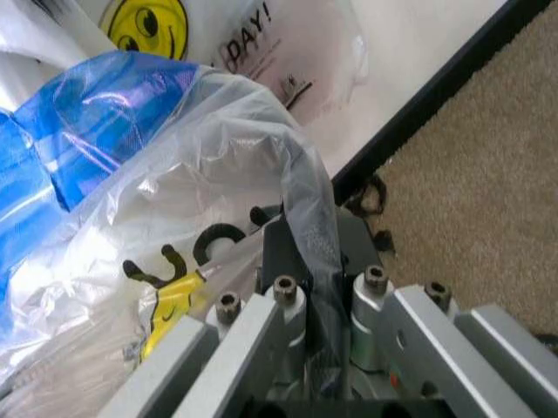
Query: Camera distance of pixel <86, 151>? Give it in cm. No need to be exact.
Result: approximately 16 cm
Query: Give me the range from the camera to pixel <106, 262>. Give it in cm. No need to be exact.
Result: approximately 13 cm
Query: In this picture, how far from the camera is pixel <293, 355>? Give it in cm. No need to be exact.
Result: approximately 9 cm
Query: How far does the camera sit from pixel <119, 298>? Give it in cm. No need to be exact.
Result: approximately 14 cm
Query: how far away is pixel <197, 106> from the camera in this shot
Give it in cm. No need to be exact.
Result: approximately 14 cm
